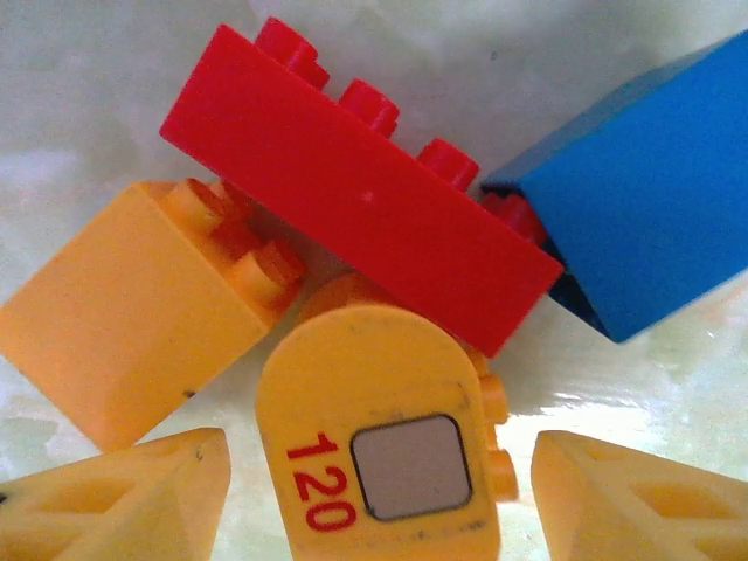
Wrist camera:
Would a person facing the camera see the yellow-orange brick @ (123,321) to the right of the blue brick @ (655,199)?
Yes

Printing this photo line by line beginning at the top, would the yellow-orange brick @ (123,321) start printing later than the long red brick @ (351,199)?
Yes

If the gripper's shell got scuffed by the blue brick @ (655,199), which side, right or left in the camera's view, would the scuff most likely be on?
Right

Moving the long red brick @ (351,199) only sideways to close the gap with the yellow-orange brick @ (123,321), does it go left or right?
Left

